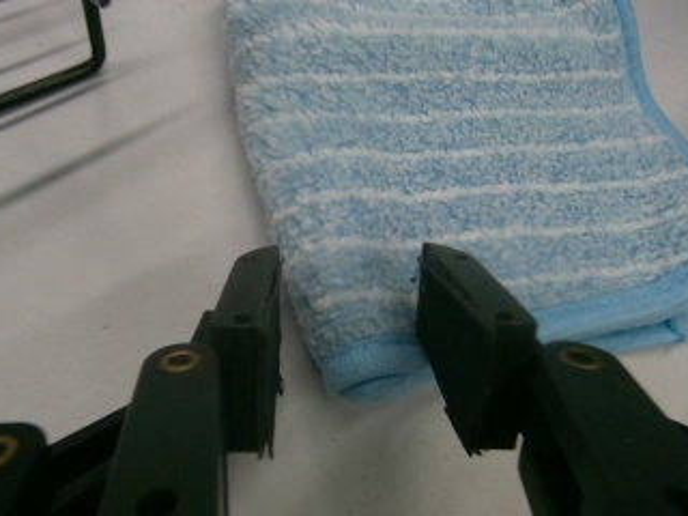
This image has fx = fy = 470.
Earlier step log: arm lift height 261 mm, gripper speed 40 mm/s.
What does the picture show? A black two-fingered gripper is positioned around the corner of a folded blue and white striped cloth on a white surface, with part of a black wire object at the upper left.
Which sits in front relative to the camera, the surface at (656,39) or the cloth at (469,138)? The cloth at (469,138)
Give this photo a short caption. A robot gripper reaches for the corner of a folded fabric item.
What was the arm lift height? The arm lift height was 261 mm.
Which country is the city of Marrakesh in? Morocco
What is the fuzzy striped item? It is a folded cloth or towel.
